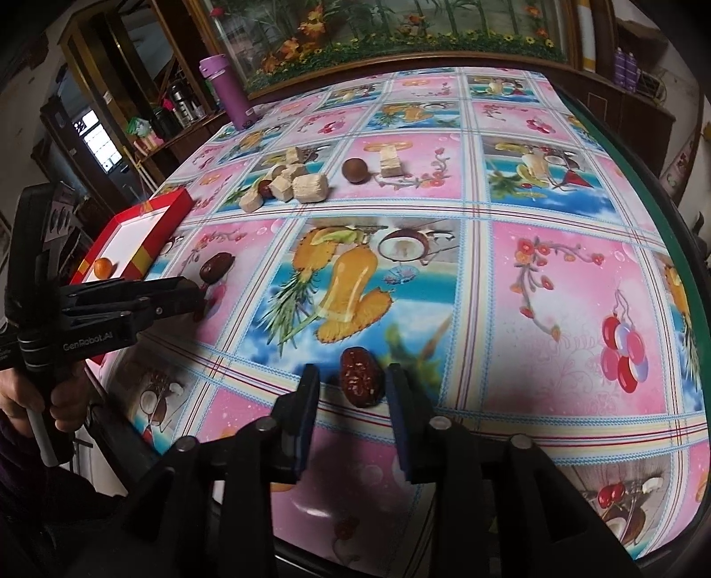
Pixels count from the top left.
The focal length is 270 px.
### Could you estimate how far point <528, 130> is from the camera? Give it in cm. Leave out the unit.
22.5

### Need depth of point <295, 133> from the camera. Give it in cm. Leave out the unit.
36.7

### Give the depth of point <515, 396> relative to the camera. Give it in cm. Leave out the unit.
10.2

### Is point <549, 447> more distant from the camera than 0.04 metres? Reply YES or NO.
YES

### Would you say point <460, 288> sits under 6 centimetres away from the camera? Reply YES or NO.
NO

